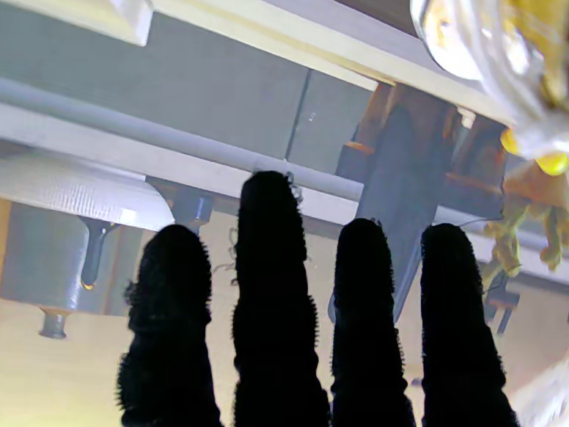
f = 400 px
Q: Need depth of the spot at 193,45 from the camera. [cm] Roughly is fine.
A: approx. 32 centimetres
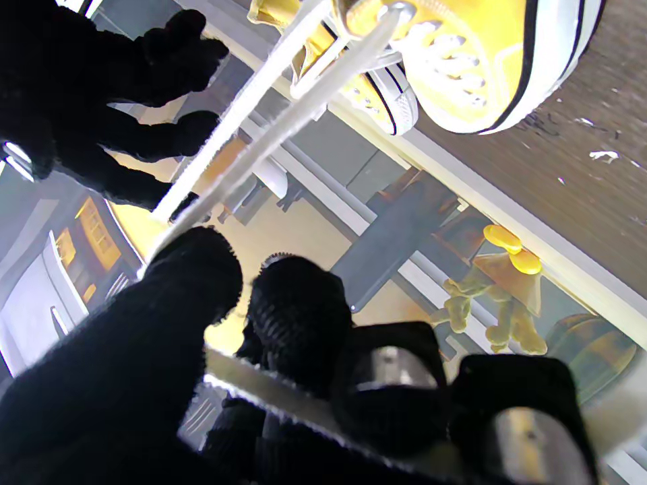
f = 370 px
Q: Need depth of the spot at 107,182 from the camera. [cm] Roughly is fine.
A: approx. 21 centimetres
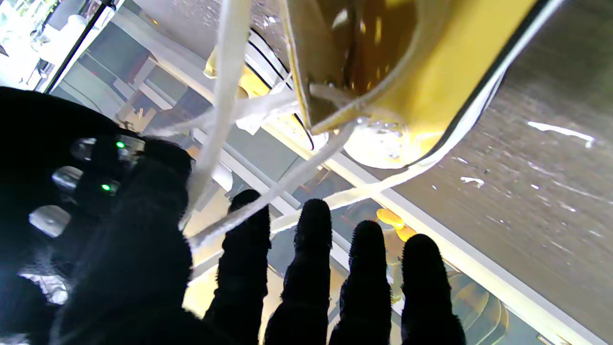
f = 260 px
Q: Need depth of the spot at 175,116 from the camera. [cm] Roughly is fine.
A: approx. 72 centimetres
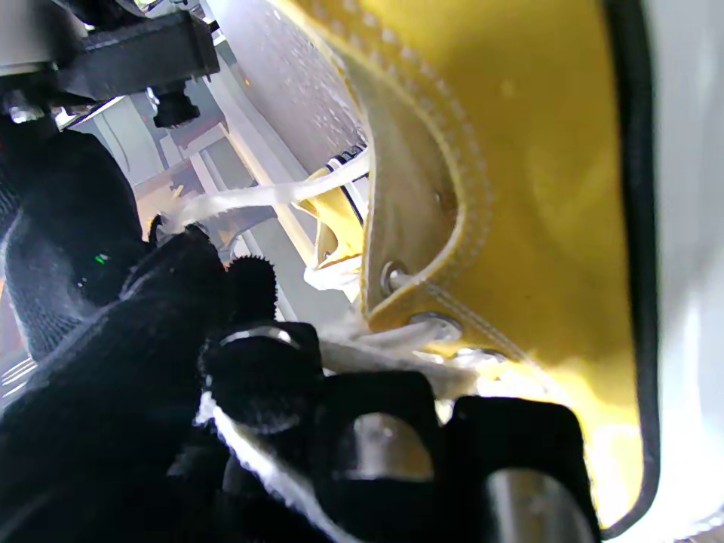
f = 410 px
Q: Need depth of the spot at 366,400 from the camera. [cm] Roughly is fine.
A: approx. 7 centimetres
